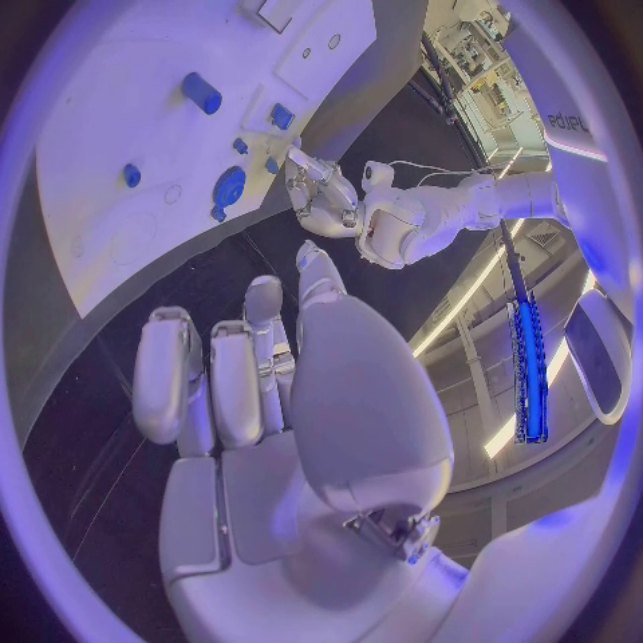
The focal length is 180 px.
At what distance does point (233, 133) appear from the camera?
16.5cm

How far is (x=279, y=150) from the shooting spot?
0.28m

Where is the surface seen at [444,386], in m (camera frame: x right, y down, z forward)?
(1.902, 0.770, 2.202)

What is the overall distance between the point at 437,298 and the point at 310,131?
124.5 cm

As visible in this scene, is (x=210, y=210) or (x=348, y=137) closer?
(x=210, y=210)

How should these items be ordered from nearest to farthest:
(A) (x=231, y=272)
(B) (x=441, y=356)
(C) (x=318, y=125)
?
1. (C) (x=318, y=125)
2. (A) (x=231, y=272)
3. (B) (x=441, y=356)

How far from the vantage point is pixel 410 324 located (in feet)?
3.97

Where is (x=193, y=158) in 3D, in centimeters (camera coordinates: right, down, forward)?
(-13.6, -14.6, 14.3)

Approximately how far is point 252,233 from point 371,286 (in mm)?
774

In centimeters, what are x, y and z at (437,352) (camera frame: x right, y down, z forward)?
(187.1, 38.8, 238.0)

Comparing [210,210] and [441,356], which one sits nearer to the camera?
[210,210]

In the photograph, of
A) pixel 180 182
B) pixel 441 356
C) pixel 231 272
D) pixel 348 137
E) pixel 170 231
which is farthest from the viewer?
pixel 441 356

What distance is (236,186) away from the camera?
23.3 cm

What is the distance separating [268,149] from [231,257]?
580 millimetres

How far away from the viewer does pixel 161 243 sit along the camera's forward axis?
186 millimetres

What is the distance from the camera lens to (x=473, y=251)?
1.03 m

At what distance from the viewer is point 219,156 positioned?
0.18 meters

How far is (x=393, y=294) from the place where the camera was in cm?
115.9

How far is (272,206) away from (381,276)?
2.813 ft

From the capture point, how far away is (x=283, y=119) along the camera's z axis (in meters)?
0.19

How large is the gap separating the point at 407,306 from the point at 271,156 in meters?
1.17

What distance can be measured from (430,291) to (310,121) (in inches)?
47.74

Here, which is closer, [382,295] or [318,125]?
[318,125]
